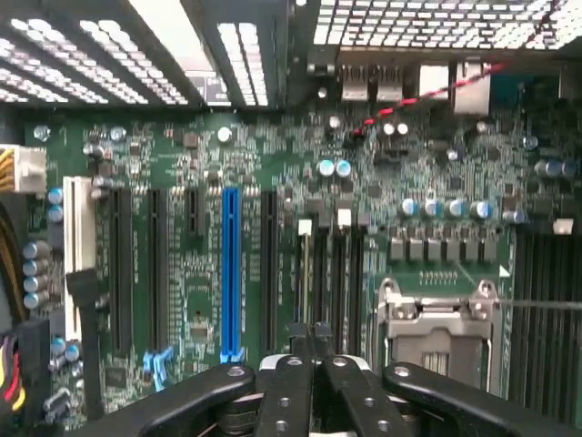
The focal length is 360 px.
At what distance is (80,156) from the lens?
0.20 m

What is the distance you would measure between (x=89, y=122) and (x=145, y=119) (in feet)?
0.10

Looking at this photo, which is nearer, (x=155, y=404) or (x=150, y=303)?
(x=155, y=404)

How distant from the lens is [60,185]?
19.7cm

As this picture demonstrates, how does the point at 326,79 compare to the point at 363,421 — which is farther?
the point at 326,79

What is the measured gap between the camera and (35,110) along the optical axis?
0.641ft

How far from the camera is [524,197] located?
0.660 feet

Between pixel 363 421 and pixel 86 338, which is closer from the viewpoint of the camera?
pixel 363 421

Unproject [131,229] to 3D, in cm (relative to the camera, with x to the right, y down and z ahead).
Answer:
(-8.8, 0.4, 19.7)

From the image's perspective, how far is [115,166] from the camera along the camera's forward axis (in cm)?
19.8

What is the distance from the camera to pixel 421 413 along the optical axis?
0.10m

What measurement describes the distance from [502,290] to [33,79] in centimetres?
25.8

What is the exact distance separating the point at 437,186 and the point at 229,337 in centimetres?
14.3

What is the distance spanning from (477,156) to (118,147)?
0.20 m

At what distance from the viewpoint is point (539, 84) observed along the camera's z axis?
7.38 inches

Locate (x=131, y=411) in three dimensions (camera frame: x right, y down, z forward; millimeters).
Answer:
(-36, 43, 80)

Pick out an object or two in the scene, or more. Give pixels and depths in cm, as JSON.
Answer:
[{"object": "processor socket", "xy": [436, 329], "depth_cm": 20.1}, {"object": "ram", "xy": [305, 274], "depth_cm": 19.9}]

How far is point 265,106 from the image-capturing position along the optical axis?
7.35 inches
